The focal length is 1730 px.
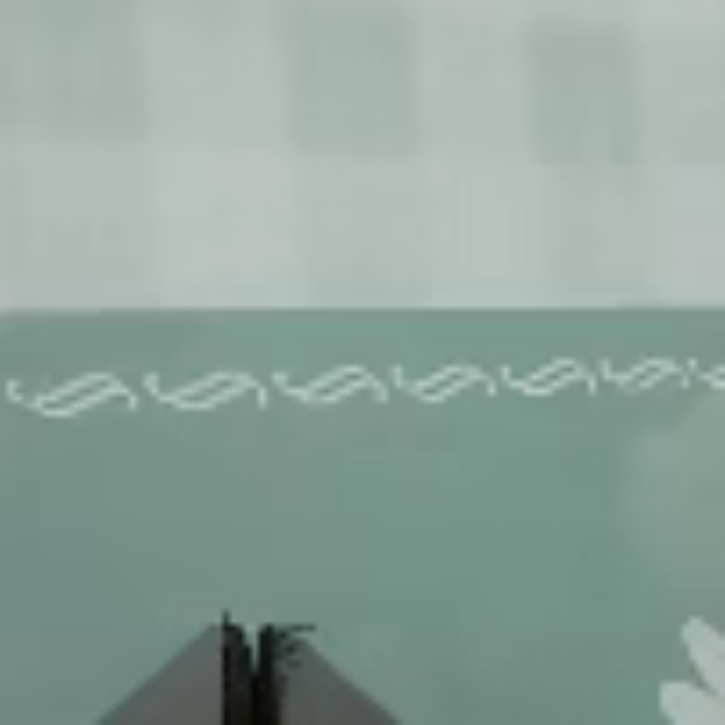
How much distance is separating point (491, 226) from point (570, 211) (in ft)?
0.091

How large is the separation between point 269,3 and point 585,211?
0.107 m

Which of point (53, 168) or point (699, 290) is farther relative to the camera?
point (699, 290)

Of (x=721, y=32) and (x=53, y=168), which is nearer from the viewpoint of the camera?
(x=53, y=168)

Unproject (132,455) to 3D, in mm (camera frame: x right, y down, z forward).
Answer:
(-51, 21, 383)

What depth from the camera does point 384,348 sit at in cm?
42.6

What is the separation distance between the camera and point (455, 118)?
0.446 metres

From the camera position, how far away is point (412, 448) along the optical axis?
0.428m

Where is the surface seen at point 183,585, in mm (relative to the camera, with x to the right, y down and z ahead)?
(-40, 50, 386)

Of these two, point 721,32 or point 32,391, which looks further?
point 721,32

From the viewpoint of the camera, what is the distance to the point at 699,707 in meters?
0.473

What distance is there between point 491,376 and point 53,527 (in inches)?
5.06

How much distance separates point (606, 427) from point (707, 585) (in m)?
0.055

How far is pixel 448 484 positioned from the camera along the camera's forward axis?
433 millimetres

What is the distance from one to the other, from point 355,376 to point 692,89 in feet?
0.477

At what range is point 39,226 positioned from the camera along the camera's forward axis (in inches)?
14.83

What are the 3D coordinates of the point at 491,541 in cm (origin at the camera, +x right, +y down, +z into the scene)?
(3.3, 4.6, 43.9)

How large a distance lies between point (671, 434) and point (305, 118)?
139 mm

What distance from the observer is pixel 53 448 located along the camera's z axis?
373 mm

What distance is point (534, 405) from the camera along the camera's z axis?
1.481 ft

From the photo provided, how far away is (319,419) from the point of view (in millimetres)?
413
